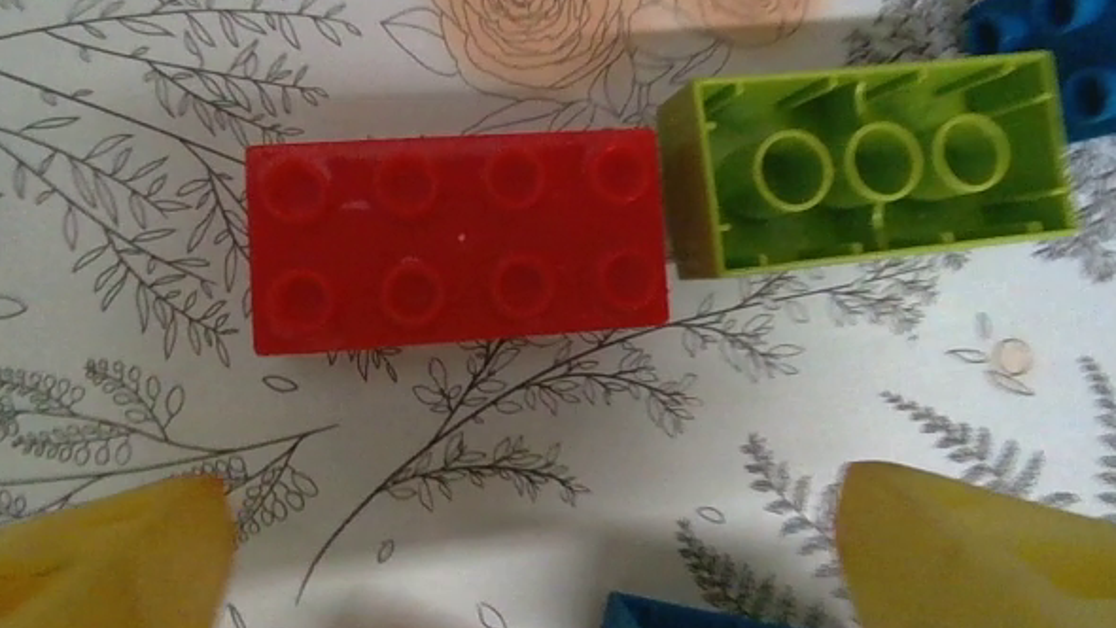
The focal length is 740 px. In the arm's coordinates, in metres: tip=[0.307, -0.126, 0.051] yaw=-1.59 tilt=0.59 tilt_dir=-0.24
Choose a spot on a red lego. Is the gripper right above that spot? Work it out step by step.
Red lego: at (458, 243)
Where the gripper would land: (499, 458)
Gap right in the picture ≈ -0.008 m
Gap up in the picture ≈ 0.036 m
Picture right, in the arm's axes = (cos(yaw), sin(yaw)) = (cos(-1.59), sin(-1.59)) = (-0.019, -1.000)
Picture up, in the arm's axes = (-sin(yaw), cos(yaw)) = (1.000, -0.019)
Move = gap right × picture right + gap up × picture up = -0.008 × (-0.019, -1.000) + 0.036 × (1.000, -0.019) = (0.036, 0.007) m
Target = tip + move = (0.307, -0.126) + (0.036, 0.007) = (0.343, -0.119) m
Distance to move = √(0.036² + 0.007²) = 0.037 m
Lined up (within 0.02 m)? 0.037 ≥ 0.02, so no
